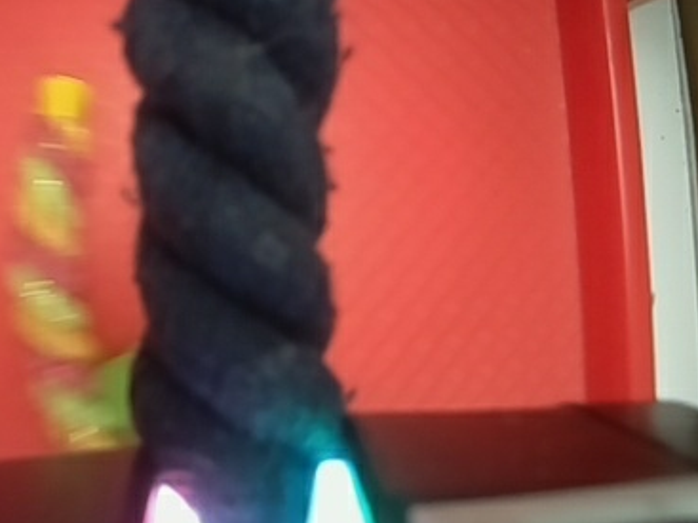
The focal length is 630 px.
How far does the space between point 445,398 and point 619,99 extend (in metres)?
0.116

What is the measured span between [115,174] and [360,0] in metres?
0.097

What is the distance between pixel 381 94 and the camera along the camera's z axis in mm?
208

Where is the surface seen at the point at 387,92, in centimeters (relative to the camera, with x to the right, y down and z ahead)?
(1.3, -5.6, 20.9)

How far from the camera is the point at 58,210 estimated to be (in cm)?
16.9

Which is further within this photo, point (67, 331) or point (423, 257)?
point (423, 257)

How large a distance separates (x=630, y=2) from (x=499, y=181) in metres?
0.075

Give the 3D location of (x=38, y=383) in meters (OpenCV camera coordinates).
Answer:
(-0.094, 0.038, 0.181)

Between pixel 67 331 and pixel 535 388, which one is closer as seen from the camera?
pixel 67 331

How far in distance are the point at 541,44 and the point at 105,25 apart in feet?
0.486

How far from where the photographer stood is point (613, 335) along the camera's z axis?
0.228 m

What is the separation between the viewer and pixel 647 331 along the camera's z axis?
22.3cm

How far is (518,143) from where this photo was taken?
22.6 centimetres

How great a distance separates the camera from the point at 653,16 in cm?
24.2

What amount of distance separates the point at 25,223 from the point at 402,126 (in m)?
0.123

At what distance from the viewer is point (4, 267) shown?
175 millimetres

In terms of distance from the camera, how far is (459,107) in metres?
0.218

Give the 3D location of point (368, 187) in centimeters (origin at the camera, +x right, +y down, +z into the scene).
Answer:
(0.7, -2.4, 21.0)

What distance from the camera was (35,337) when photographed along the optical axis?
0.171 m

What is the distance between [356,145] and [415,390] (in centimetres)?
8.5
